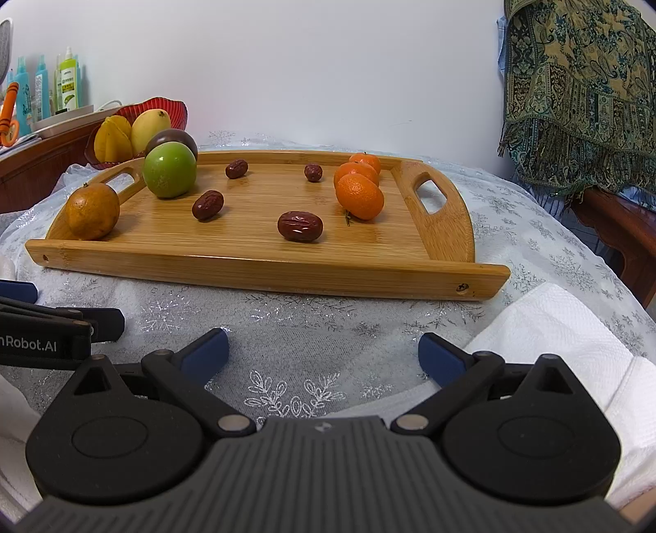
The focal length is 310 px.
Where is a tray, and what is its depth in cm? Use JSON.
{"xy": [408, 234], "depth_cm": 23.8}
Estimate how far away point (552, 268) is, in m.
0.230
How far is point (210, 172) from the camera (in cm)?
35.6
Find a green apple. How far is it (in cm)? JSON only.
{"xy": [169, 165], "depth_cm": 26.1}
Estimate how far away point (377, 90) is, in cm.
61.1
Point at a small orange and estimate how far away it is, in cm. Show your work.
Pixel: (356, 193)
Edge pixels: (340, 179), (378, 213)
Size in the image = sqrt((378 - 340)^2 + (213 - 179)^2) = 51 px
Actual size ≈ 4.2 cm
Distance from the camera = focal length * actual size / size in the image = 310 * 4.2 / 51 = 25.5 cm
